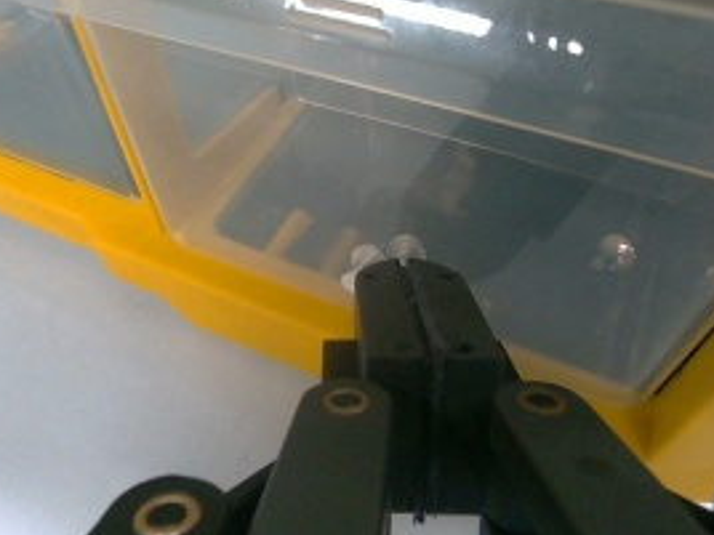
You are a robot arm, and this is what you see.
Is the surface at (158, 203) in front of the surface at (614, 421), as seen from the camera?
No

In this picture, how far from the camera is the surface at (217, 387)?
14.8 centimetres

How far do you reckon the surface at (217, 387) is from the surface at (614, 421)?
9.3 centimetres

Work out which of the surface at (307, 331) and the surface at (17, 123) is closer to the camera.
The surface at (307, 331)

